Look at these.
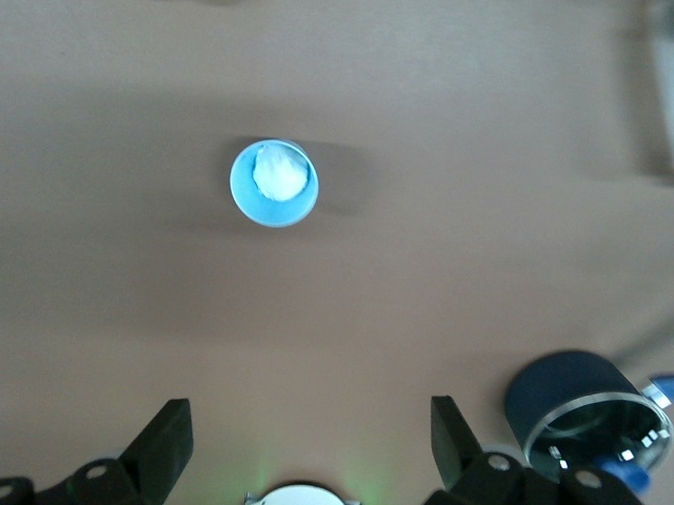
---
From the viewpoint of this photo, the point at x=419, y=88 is 40.0 centimetres away.
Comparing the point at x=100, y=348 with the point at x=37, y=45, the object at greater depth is the point at x=100, y=348.
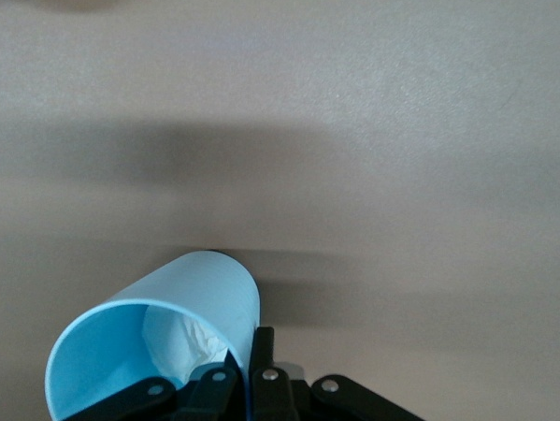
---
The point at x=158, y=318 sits 19.6 centimetres from the camera.
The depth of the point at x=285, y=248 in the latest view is 19.7 centimetres.
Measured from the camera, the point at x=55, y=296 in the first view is 50.0 centimetres away.
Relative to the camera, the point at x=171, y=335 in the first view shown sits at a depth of 52.3 centimetres.
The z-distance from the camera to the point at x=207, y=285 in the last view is 15.0 centimetres.
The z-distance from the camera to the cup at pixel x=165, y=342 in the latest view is 19.3 centimetres.
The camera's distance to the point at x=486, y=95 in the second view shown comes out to 17.4 centimetres.
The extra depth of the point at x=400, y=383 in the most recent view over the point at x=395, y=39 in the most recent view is 4.5 centimetres.
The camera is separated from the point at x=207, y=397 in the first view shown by 56.6 centimetres.
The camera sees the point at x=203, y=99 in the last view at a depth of 18.0 centimetres.
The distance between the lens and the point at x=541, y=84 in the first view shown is 39.7 centimetres.
